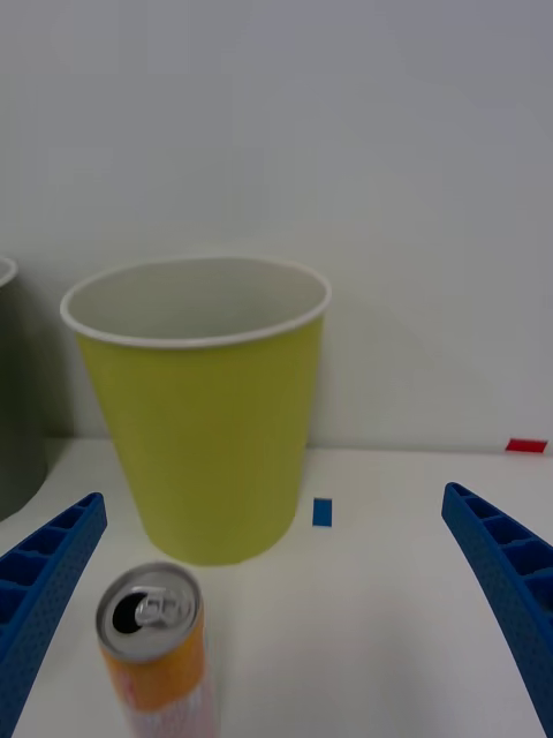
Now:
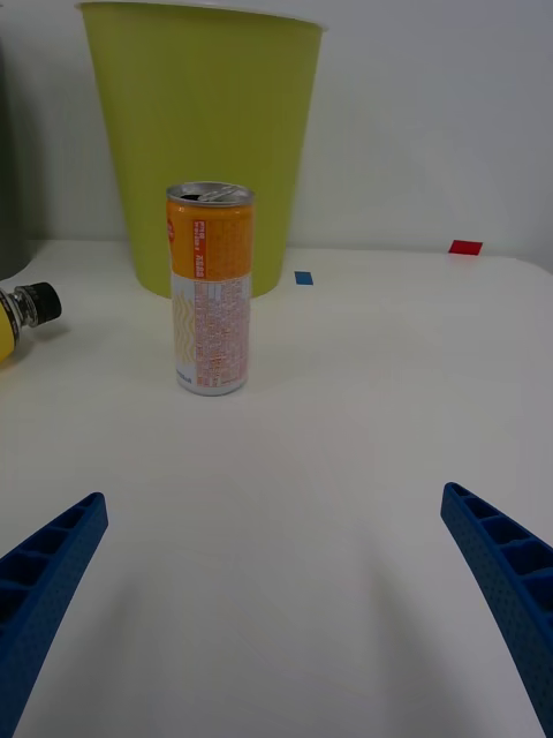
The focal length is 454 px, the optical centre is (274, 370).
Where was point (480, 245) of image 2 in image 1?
[545, 443]
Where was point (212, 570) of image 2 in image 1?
out of view
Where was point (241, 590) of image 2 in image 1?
out of view
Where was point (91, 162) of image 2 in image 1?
hidden
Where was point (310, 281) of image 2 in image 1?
[328, 519]
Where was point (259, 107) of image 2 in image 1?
[244, 409]
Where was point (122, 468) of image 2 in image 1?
out of view
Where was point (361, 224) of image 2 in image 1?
[397, 424]
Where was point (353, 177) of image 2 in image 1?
[385, 382]
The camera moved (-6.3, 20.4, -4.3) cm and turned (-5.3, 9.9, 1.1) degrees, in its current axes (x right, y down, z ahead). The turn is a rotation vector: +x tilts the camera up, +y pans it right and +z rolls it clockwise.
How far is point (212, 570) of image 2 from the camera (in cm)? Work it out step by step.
Same point in image 1: out of view, so can't triangulate
Estimated depth ≈ 21.1 cm
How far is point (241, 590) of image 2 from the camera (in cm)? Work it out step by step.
Same point in image 1: out of view, so can't triangulate
Estimated depth ≈ 20.3 cm
